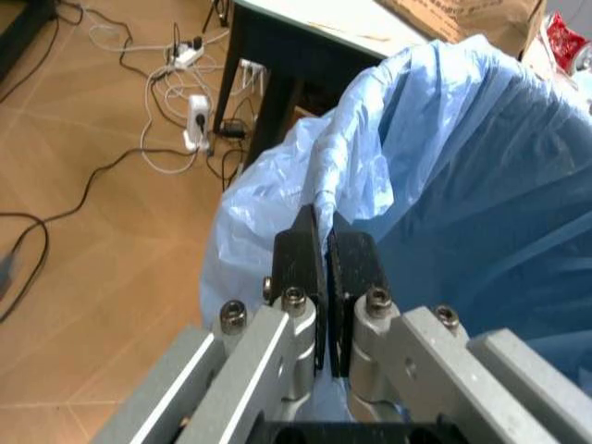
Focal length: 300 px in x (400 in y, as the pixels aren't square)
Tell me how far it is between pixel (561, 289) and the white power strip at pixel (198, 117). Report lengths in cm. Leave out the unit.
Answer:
118.6
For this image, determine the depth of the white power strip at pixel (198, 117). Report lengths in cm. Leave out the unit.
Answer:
118.3
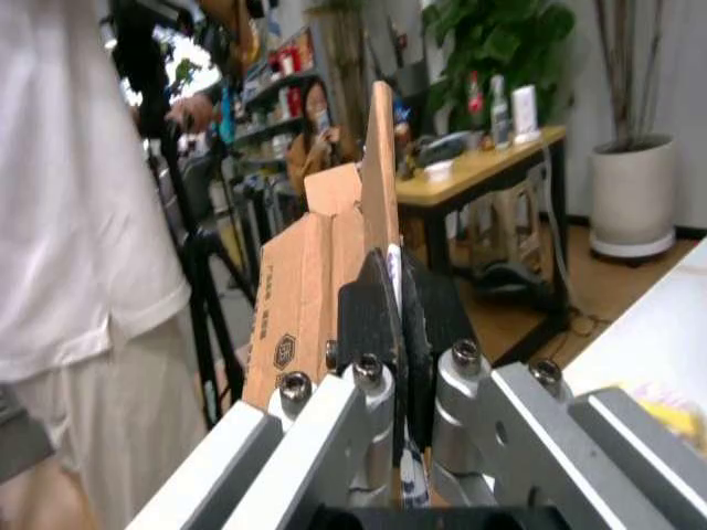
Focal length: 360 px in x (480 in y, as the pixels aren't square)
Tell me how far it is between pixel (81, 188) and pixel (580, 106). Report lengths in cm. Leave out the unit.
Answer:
277.4
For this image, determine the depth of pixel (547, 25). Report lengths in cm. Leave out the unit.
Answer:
216.9
